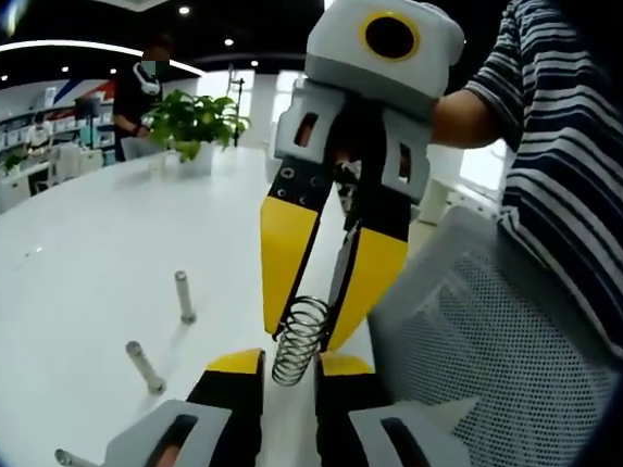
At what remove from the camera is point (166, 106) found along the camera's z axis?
24.47 inches

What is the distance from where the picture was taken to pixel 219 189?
62.4cm

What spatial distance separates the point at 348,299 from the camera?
3.03 inches

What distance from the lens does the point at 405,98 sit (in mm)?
104

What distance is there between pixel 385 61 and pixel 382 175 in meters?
0.061

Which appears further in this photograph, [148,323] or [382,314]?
[382,314]

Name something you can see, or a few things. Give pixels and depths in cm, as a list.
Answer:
- potted plant (196, 120): 65.5 cm

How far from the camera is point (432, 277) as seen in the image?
8.50 inches

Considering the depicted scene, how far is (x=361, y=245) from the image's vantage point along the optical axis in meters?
0.081

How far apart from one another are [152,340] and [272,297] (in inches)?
7.08

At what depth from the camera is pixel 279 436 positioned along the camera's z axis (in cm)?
11.6

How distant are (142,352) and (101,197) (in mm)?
650

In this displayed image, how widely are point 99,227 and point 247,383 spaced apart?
472 mm

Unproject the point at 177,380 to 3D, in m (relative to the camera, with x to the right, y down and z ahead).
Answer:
(-0.107, 0.120, 0.136)

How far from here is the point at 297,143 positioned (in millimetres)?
98

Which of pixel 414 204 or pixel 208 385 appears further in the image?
pixel 414 204

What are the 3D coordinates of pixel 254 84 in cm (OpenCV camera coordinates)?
(-112.5, -317.5, 402.5)

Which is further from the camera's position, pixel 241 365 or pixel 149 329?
pixel 149 329
